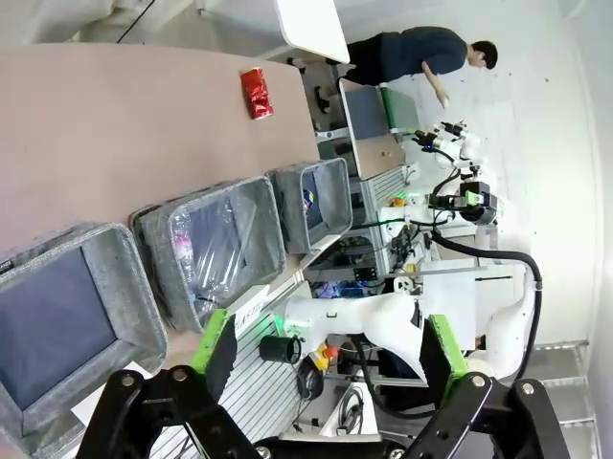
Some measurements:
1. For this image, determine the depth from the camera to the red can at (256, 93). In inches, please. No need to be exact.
31
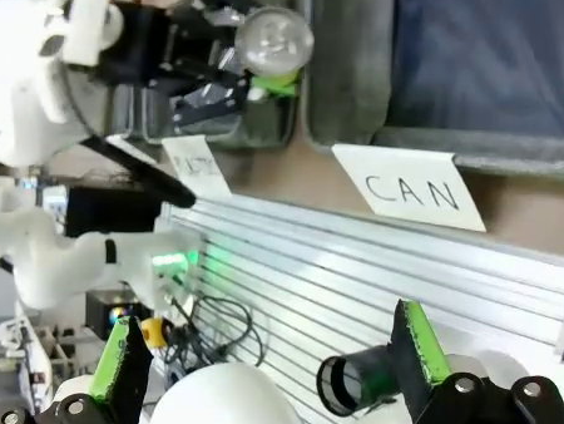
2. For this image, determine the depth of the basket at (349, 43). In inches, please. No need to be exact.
18
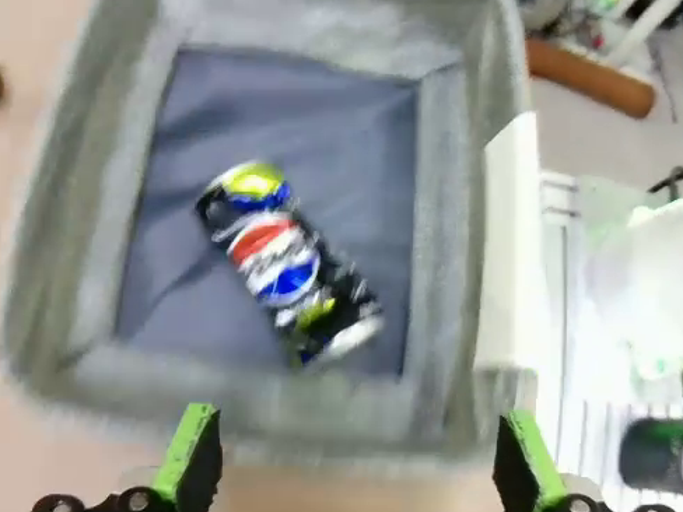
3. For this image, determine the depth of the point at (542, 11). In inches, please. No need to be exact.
54
